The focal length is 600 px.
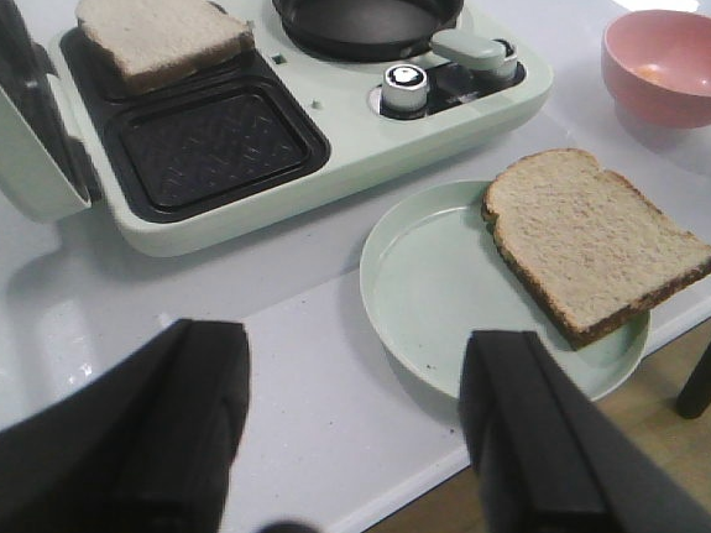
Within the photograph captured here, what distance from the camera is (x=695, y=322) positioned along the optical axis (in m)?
0.42

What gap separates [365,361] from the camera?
1.255 feet

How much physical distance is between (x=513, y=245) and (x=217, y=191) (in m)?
0.20

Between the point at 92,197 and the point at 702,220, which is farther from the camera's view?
the point at 702,220

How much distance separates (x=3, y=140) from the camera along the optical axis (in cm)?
27.9

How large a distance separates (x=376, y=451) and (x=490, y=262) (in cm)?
15.9

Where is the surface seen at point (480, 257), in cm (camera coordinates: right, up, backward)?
(9.0, 0.6, -43.4)

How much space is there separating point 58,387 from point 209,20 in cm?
30.2

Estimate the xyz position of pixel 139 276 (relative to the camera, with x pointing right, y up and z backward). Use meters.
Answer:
(-0.149, -0.007, -0.421)

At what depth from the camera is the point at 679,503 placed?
7.3cm

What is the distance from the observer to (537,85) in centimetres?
47.1

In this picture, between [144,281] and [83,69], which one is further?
[83,69]

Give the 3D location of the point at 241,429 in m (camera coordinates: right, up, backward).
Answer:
(-0.021, -0.031, -0.118)

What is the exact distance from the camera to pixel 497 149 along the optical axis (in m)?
0.51

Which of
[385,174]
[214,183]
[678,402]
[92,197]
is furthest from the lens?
[678,402]

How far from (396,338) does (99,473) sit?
1.042ft

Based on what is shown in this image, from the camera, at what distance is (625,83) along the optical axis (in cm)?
49.2

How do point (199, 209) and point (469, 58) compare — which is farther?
point (469, 58)

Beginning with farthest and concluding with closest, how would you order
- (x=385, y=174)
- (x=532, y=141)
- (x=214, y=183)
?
(x=532, y=141) → (x=385, y=174) → (x=214, y=183)

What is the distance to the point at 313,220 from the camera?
1.490ft

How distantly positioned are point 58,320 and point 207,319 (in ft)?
0.31

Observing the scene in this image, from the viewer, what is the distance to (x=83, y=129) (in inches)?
16.75

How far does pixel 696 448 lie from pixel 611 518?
51.73 inches
